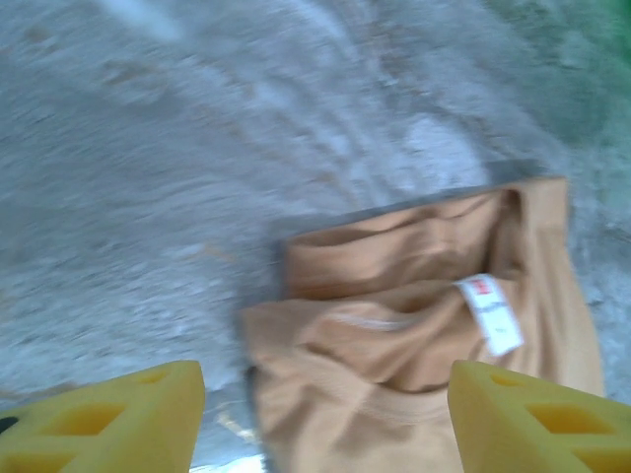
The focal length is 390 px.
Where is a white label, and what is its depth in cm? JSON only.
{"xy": [491, 310], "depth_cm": 16.9}
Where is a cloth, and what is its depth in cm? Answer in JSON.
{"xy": [353, 355], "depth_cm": 15.9}
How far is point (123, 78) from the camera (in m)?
0.138
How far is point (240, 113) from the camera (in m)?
0.160
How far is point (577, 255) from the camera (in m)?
0.287
